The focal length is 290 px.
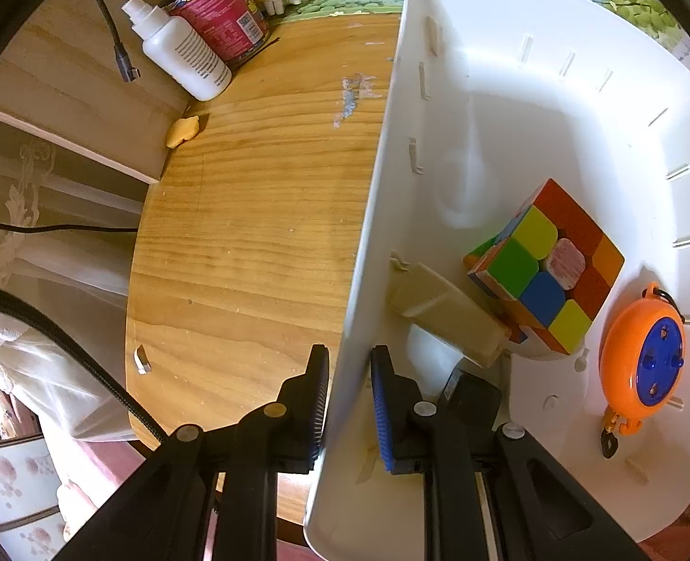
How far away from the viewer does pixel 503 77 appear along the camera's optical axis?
0.523 feet

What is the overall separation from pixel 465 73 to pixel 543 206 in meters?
0.140

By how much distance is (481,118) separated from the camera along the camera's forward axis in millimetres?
160

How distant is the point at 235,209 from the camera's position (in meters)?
0.225

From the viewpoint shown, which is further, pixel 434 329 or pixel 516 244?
pixel 434 329

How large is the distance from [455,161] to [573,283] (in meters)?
0.106

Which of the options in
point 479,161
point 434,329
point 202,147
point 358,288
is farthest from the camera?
point 202,147

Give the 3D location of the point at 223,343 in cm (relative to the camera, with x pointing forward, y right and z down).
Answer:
(22.0, -10.1, 5.2)

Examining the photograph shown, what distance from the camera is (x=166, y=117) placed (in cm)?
22.9

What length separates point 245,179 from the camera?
22.6cm

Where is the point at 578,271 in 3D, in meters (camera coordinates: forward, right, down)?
(0.100, 0.108, -0.004)

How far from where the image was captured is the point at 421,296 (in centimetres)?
13.6

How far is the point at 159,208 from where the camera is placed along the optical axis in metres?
0.244

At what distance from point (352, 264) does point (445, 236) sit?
69 millimetres

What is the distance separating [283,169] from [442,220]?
13.3cm

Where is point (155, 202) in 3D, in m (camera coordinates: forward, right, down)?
(0.246, -0.200, -0.082)

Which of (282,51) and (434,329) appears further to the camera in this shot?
(282,51)

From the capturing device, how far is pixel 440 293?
0.133m

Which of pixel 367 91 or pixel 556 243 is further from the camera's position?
pixel 367 91

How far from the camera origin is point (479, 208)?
161 millimetres

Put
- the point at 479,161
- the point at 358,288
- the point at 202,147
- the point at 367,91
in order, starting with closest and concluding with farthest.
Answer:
the point at 358,288 → the point at 479,161 → the point at 367,91 → the point at 202,147

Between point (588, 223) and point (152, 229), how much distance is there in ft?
1.139

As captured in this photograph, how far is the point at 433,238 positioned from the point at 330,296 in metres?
0.083
